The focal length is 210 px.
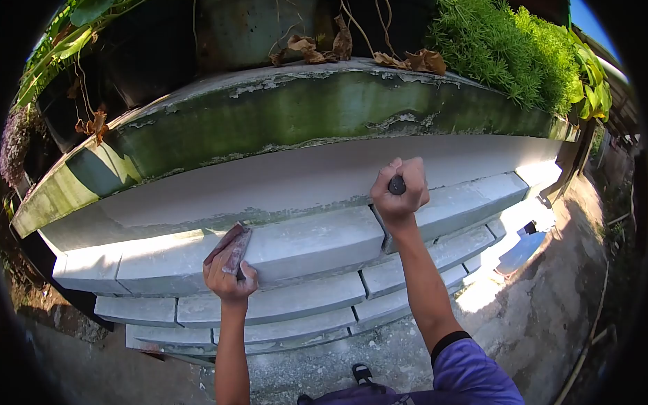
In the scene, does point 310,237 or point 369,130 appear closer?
point 369,130

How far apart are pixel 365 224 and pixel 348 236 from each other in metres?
0.042

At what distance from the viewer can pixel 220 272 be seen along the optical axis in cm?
31.1

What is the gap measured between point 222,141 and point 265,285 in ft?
1.586

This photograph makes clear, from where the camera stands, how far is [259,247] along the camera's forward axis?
1.187 feet

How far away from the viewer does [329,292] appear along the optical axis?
0.568m

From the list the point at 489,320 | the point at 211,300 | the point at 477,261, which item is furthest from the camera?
the point at 489,320

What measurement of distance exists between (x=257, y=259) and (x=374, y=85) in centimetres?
31.0

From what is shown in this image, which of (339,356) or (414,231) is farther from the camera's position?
(339,356)

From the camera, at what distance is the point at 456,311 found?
4.481 feet

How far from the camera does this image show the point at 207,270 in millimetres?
313

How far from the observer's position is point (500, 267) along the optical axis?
1401 mm

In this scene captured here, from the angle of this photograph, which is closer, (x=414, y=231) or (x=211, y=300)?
(x=414, y=231)

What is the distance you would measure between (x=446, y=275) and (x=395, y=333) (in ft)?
2.516

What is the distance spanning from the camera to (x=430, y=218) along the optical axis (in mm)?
400

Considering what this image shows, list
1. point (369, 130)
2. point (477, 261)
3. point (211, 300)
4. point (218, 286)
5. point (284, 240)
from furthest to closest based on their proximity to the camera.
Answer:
point (477, 261) → point (211, 300) → point (284, 240) → point (218, 286) → point (369, 130)

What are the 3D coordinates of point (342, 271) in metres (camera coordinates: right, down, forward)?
(0.053, 0.200, 0.595)

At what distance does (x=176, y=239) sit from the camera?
1.194 ft

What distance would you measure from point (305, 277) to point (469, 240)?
2.043 feet

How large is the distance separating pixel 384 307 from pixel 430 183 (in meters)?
0.586

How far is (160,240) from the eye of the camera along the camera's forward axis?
36.0 centimetres

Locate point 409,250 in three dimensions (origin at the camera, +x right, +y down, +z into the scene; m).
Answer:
(0.139, 0.078, 0.323)

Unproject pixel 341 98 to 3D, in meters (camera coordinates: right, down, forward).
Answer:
(0.017, -0.098, 0.184)
